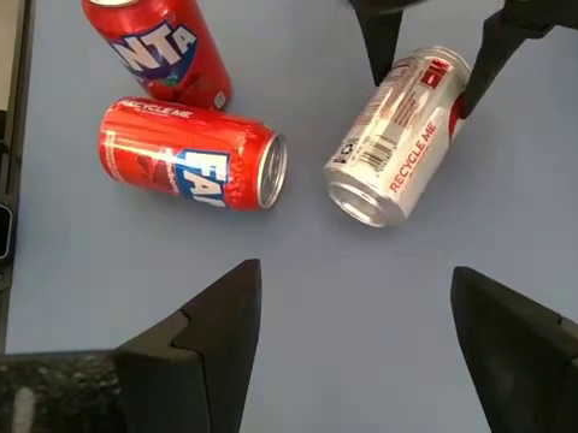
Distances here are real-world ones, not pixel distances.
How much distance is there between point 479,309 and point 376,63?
248 mm

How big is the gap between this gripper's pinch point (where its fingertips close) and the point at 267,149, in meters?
0.17

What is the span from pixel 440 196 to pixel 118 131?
235 mm

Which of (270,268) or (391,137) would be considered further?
(270,268)

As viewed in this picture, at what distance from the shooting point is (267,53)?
376 millimetres

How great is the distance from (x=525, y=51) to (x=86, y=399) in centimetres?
40.9

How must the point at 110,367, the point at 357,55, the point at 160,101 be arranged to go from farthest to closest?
the point at 357,55, the point at 160,101, the point at 110,367

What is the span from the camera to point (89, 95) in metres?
0.39

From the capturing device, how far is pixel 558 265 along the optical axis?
259mm

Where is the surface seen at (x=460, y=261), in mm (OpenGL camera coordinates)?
(124, -33, -271)

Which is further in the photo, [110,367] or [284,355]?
[284,355]

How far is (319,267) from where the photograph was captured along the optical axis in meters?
0.29

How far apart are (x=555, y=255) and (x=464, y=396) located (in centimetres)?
12.0

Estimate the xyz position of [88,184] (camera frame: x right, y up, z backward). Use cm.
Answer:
(-17.0, 2.7, -34.8)

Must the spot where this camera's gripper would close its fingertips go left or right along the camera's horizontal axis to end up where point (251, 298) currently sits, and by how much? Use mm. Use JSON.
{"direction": "left", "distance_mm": 29}

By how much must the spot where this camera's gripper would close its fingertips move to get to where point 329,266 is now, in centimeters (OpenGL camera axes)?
(1.0, -1.8, -17.9)

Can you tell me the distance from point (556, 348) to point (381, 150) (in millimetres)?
196

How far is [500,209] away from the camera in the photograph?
0.922 ft

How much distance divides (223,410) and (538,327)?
0.06 meters

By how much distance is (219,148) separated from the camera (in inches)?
9.99

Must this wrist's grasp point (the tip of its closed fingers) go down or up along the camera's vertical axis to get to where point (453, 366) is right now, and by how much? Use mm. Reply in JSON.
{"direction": "down", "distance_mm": 80}

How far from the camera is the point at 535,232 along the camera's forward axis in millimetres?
270

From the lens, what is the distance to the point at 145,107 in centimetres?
27.3

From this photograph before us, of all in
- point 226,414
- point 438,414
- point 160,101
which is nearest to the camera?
point 226,414

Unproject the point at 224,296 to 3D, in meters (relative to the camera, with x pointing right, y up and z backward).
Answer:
(-0.013, -0.017, -0.083)

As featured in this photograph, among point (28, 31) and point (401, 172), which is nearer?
point (401, 172)

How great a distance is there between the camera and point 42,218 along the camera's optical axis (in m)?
0.34
